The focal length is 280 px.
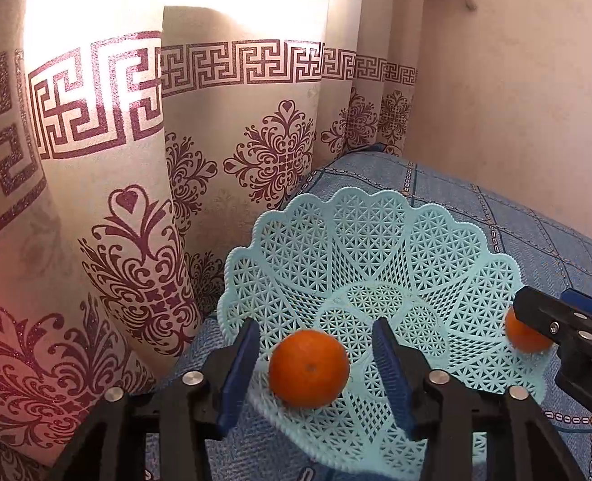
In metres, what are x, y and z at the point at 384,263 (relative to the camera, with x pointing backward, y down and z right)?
(-0.231, 0.020, 0.076)

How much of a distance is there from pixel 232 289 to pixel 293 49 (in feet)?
0.801

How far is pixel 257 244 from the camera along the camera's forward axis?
183mm

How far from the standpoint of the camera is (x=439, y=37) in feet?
2.325

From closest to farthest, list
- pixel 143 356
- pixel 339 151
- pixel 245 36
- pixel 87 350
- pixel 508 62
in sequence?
pixel 87 350
pixel 143 356
pixel 245 36
pixel 339 151
pixel 508 62

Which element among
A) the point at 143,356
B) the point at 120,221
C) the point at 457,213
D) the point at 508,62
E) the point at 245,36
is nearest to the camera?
the point at 120,221

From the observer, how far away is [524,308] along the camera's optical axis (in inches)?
3.99

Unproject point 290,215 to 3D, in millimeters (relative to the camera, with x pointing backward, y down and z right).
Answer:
(-208, -19, -4)

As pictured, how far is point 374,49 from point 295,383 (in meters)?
0.543

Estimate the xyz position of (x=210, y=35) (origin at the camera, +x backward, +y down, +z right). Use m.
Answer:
(-0.211, -0.203, -0.087)

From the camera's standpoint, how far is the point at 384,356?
3.64 inches

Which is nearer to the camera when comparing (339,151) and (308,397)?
(308,397)

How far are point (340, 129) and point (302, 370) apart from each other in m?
0.395

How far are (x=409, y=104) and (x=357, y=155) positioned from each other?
1.085 feet

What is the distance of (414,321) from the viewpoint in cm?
19.3

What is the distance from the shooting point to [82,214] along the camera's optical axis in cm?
10.9

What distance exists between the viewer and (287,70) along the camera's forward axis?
0.253 meters

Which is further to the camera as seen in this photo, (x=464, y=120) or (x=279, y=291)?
(x=464, y=120)

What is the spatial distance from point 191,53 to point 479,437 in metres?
0.360

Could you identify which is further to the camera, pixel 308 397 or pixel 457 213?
pixel 457 213

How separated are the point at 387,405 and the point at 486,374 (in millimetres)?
72

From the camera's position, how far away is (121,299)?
147 mm

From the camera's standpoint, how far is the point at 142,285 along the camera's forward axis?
0.469 ft
